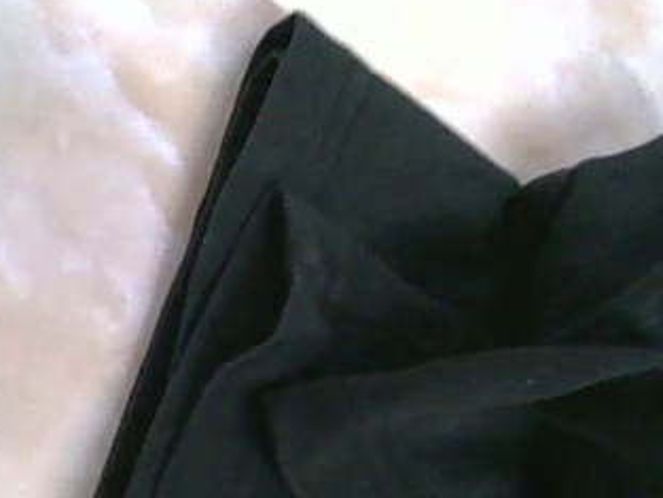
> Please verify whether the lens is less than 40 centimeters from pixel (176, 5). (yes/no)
Yes
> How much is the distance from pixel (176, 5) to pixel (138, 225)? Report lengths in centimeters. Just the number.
5.7
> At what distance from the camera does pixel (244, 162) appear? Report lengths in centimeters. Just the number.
19.2
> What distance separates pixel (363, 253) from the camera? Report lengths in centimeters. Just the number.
19.8
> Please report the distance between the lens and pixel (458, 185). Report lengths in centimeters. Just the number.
22.6
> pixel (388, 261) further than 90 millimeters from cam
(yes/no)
Yes
